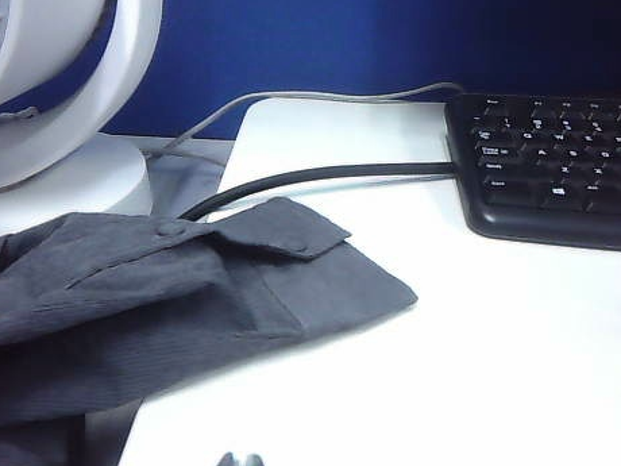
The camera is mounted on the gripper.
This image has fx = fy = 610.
**closest to cam between pixel (87, 156) and pixel (478, 322)?**
pixel (478, 322)

**Depth to pixel (313, 381), please.**
roughly 24.2 cm

**Distance from camera to pixel (354, 446): does it exceed 11 cm? Answer yes or no.**
yes

**If I'm looking through this camera, how far away is pixel (280, 407)?**
roughly 23.1 cm

**Given 15 cm, is pixel (193, 305) nearer the camera than that? Answer yes or no.**
no

**What's the 3D distance pixel (280, 407) to pixel (193, 305)?**
roughly 5.0 cm

**How far from the camera would you say pixel (475, 327) is?**
roughly 27.3 cm

